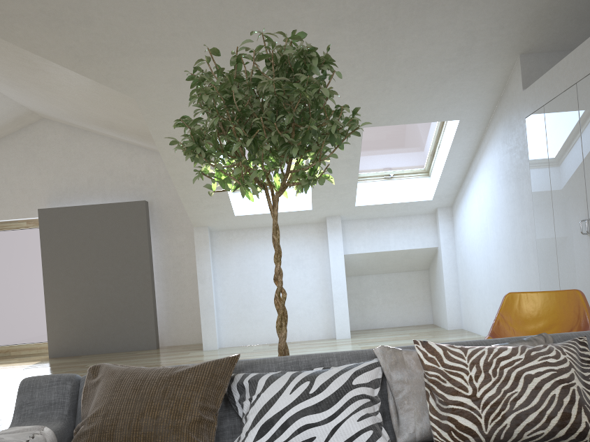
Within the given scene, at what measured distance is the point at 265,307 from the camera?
8.73 meters

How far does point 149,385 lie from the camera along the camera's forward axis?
2.00 metres

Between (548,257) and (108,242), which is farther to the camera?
(108,242)

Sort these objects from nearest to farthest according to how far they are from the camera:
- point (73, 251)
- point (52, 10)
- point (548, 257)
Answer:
1. point (52, 10)
2. point (548, 257)
3. point (73, 251)

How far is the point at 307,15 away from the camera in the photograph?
5257 millimetres

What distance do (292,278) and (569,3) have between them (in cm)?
495

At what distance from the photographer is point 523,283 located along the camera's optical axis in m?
6.10

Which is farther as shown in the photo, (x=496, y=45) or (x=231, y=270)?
(x=231, y=270)

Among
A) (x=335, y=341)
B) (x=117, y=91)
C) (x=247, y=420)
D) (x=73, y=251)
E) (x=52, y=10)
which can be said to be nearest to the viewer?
(x=247, y=420)

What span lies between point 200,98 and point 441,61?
157 inches

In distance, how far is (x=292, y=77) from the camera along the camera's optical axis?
2518 millimetres

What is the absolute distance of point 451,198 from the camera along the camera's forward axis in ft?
27.7

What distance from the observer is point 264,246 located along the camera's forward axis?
8.81 m

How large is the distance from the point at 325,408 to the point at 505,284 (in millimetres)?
5235

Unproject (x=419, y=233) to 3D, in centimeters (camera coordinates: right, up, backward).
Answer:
(178, -18, -879)

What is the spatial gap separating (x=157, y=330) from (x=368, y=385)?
25.7ft

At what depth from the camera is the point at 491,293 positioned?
7156 millimetres

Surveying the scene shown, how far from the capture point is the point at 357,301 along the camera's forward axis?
31.4 feet

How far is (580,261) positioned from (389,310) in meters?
4.90

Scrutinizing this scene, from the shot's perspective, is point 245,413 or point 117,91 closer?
point 245,413

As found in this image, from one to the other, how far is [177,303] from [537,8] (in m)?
6.53

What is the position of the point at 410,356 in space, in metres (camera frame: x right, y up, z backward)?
(0.39, -0.46, -2.06)

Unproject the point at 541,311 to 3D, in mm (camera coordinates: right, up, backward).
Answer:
(1699, -626, -4200)
